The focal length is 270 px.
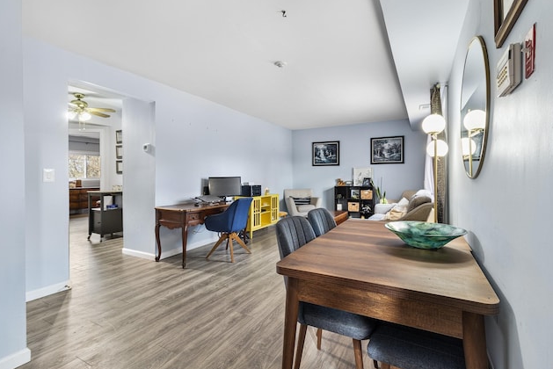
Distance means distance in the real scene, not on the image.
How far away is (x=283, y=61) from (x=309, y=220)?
1.83 metres

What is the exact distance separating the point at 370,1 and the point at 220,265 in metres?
3.15

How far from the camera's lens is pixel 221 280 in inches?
116

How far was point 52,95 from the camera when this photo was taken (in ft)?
8.70

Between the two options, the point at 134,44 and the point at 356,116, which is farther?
the point at 356,116

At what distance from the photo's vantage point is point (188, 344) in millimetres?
1824

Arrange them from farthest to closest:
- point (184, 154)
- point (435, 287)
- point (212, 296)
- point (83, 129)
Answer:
point (83, 129)
point (184, 154)
point (212, 296)
point (435, 287)

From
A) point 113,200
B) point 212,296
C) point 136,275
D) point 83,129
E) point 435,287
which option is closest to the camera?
point 435,287

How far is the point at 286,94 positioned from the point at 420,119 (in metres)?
2.75

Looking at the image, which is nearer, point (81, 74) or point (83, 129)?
point (81, 74)

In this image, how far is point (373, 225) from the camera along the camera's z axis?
2.20 metres

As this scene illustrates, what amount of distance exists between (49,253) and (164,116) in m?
2.09

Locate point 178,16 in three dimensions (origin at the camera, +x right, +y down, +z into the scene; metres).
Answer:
(-0.79, -1.36, 2.13)

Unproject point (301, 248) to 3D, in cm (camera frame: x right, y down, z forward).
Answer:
(14, 35, 147)

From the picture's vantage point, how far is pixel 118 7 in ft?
6.64

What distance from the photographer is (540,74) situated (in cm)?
67

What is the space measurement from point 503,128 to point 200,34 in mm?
2386

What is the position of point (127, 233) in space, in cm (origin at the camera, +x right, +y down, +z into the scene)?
(-220, 72, 389)

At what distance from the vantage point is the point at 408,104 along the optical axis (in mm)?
4118

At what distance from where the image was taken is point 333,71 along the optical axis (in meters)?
3.25

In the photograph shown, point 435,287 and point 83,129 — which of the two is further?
point 83,129

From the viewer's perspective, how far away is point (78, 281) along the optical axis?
2.91 m

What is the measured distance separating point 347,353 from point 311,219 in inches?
37.1
